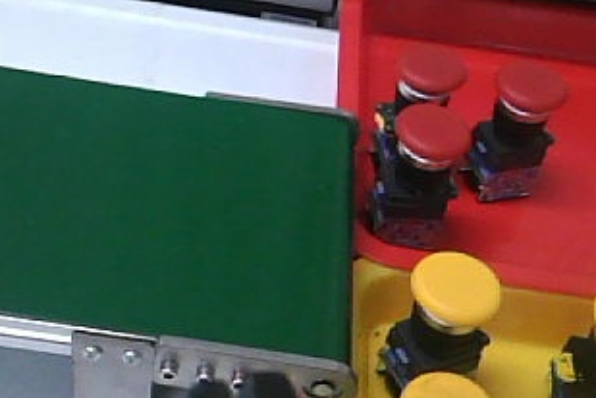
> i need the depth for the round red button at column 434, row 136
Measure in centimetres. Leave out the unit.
45.9
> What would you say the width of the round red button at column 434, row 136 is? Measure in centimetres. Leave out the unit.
3.6
